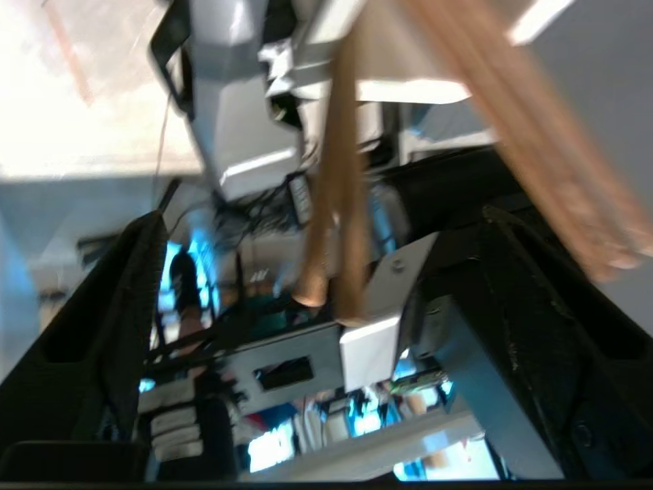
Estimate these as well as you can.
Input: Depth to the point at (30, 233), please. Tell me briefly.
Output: About 116.1 centimeters from the camera.
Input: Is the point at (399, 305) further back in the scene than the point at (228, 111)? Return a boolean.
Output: False
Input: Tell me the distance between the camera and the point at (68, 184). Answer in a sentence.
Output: It's 102.3 centimeters away.
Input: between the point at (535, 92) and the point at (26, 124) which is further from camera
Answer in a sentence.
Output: The point at (26, 124) sits farther back.
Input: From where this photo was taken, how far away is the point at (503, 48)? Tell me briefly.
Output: About 14.7 centimeters from the camera.
